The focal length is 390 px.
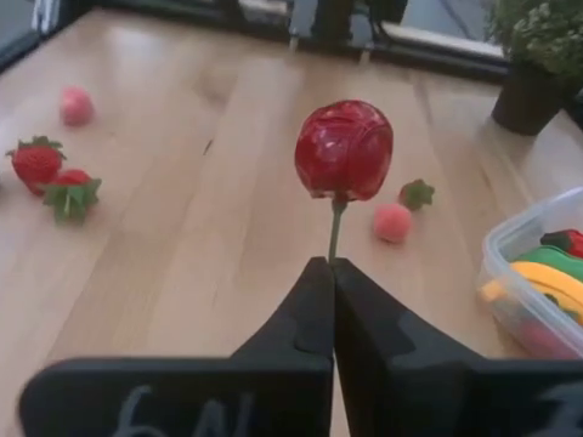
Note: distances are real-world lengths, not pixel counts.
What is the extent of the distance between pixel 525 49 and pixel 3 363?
513mm

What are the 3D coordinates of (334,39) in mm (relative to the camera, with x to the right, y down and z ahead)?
(64, -266, 580)

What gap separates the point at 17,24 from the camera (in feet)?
1.633

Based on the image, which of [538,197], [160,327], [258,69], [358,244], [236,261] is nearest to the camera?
[160,327]

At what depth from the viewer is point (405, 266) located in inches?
12.09

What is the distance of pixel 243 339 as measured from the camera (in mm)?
243

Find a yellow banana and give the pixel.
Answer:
[564,299]

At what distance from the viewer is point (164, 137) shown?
1.240 feet

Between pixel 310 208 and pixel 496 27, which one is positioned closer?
pixel 310 208

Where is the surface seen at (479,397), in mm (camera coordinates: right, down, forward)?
(18, 17, 37)

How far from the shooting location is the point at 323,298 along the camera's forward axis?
78mm

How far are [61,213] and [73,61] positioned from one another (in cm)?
27.4

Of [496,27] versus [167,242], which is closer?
[167,242]

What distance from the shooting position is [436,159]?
428 mm

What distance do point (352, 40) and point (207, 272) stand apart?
0.463m

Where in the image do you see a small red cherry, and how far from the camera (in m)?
(344, 149), 0.091 m

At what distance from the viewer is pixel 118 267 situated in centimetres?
26.5

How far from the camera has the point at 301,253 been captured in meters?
0.301

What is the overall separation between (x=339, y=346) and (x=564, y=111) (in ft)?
2.179
